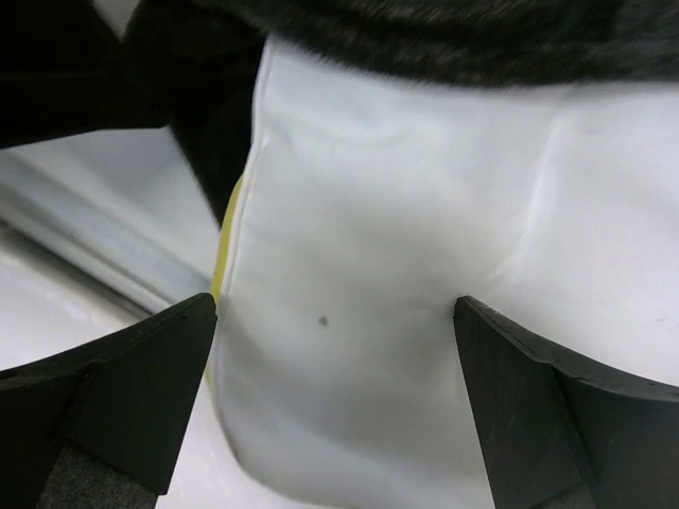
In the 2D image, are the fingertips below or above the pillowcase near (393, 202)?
The fingertips appear below the pillowcase near (393, 202) in the 2D image.
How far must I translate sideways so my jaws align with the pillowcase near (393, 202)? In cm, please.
Approximately 2.2 centimetres right.
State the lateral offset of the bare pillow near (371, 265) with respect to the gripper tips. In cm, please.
It's 1.4 centimetres right.
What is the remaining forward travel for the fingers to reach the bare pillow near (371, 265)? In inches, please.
0.6 inches or so.
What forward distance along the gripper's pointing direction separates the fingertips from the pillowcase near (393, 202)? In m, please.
Roughly 0.032 metres.
